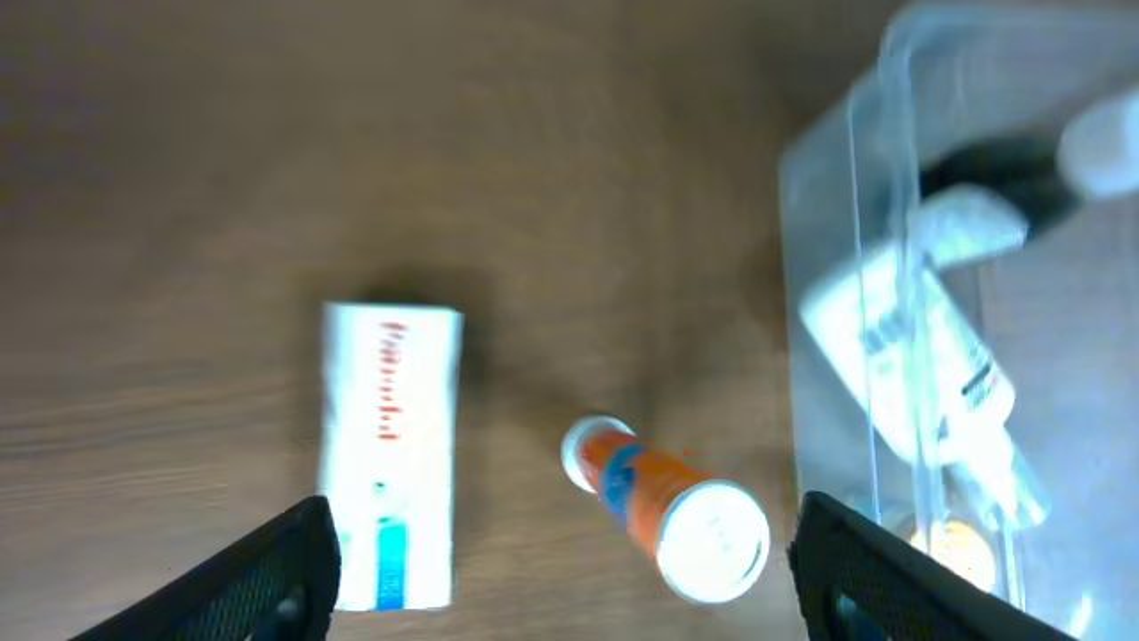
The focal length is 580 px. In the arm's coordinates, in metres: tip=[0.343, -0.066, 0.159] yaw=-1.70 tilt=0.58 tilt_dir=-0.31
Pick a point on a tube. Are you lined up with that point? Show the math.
Tube: pixel (668, 508)
Going straight down, the gripper lands at: (524, 437)
Gap right in the picture ~ 0.029 m
Gap up in the picture ~ -0.005 m
Picture right, in the arm's axes = (cos(yaw), sin(yaw)) = (cos(-1.70), sin(-1.70)) = (-0.129, -0.992)
Picture up, in the arm's axes = (-sin(yaw), cos(yaw)) = (0.992, -0.129)
Move = gap right * picture right + gap up * picture up = 0.029 * (-0.129, -0.992) + (-0.005) * (0.992, -0.129) = (-0.009, -0.028) m
Goal = tip + move = (0.343, -0.066) + (-0.009, -0.028) = (0.334, -0.094) m
Distance to move = sqrt((-0.009)**2 + (-0.028)**2) = 0.029 m
Lined up (within 0.02 m)? 0.029 >= 0.02, so no
